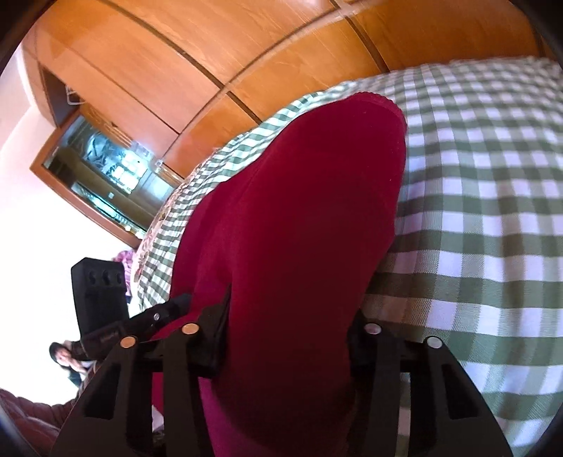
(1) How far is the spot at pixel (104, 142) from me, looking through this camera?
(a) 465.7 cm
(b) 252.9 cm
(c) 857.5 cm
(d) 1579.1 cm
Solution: (b)
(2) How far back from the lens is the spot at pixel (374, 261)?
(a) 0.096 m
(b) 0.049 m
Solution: (a)
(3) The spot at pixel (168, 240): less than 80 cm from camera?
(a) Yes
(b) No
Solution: (a)
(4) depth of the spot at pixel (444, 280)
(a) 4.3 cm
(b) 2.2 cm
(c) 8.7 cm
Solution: (c)
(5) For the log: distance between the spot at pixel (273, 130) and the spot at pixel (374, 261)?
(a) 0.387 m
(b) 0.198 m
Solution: (a)
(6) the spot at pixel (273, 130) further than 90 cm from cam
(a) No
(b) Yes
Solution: (a)
